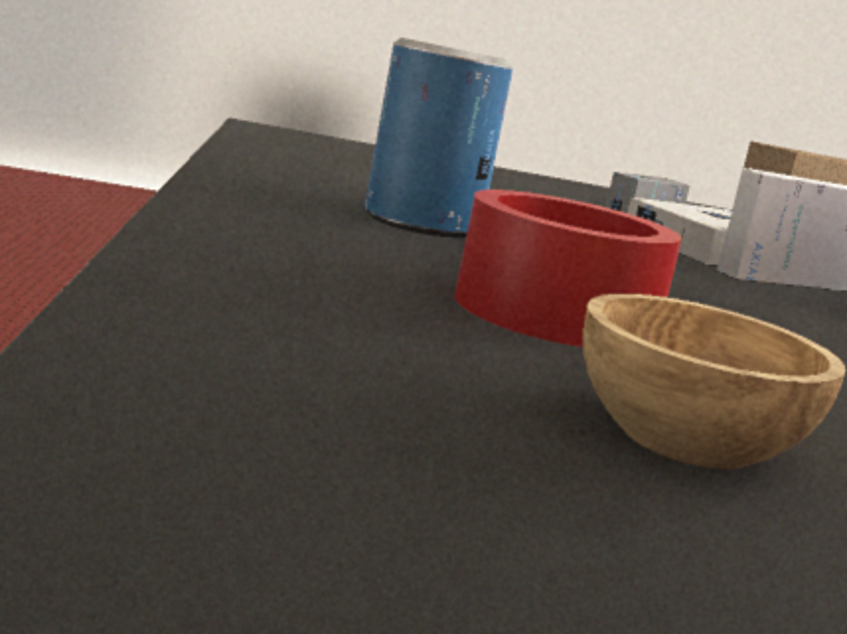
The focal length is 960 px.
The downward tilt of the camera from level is 16°.
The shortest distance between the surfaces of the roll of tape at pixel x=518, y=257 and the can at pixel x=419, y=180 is 9.5 centimeters.
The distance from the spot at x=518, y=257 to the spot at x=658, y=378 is 13.4 centimeters.
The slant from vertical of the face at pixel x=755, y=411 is 11°.
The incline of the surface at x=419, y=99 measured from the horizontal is 90°.
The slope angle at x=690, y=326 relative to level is 83°.
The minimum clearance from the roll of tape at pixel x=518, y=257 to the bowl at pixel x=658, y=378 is 4.9 centimeters.
